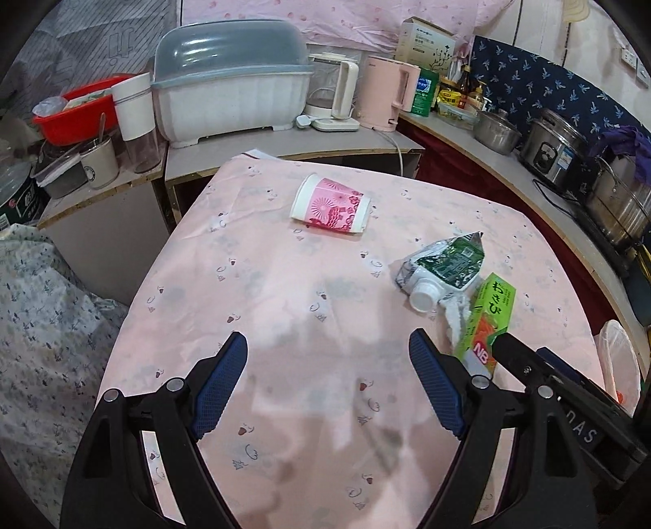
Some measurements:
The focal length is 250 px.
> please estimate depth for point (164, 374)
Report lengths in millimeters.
Approximately 168 millimeters.
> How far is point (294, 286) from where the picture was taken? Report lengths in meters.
It's roughly 0.248 meters from the lens.
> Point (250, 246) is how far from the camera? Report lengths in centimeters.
Approximately 27.7 centimeters.
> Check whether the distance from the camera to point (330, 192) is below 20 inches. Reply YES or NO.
YES.
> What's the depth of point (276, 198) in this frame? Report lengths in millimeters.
341 millimeters, roughly.
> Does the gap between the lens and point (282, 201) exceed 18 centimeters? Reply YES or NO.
YES.
